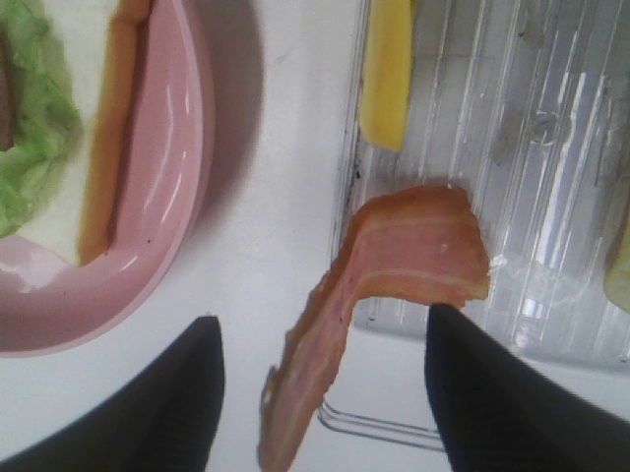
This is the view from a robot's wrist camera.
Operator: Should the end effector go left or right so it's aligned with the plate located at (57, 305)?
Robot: left
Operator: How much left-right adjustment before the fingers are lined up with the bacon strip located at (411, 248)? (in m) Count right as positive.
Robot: 0.035
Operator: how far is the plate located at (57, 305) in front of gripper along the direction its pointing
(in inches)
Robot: 3.4
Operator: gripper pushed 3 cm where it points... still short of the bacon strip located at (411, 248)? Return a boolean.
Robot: True
